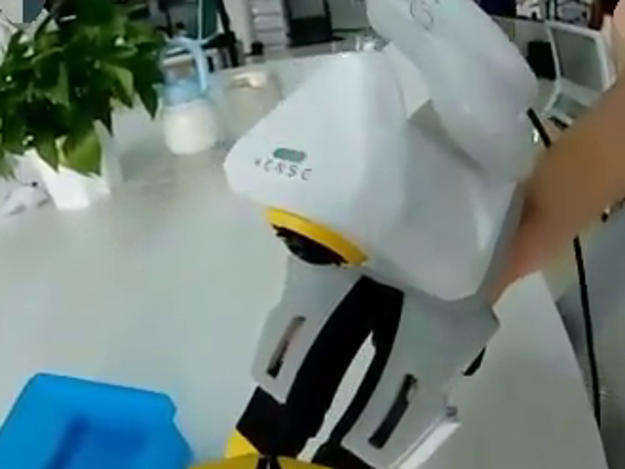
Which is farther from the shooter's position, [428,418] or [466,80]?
[428,418]

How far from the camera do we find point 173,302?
0.358m

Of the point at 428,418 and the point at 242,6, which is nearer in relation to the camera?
the point at 428,418

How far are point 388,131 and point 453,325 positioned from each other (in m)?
0.070

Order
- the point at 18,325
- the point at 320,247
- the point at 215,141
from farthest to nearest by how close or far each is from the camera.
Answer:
the point at 215,141 → the point at 18,325 → the point at 320,247

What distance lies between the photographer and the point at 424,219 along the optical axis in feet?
0.278

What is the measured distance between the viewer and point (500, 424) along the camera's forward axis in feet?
0.715

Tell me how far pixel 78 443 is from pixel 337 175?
27.8 cm

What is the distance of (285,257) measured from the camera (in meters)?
0.396

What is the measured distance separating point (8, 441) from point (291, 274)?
22.4 centimetres

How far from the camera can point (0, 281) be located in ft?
1.410

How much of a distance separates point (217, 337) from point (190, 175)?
36.3cm

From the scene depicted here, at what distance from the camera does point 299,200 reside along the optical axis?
0.086 meters

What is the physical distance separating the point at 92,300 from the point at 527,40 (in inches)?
198.59

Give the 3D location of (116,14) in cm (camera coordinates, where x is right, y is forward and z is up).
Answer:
(-28.3, 48.6, 33.9)

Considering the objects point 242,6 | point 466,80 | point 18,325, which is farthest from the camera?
point 242,6

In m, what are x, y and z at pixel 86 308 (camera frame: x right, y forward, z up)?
(-0.234, 0.365, -0.075)

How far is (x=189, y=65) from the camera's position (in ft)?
2.052

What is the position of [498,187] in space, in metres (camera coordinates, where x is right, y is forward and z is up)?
(0.047, 0.094, 0.012)

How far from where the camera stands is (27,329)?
0.344 m

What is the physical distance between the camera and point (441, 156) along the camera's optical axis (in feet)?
0.282

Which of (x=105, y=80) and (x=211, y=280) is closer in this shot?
(x=211, y=280)
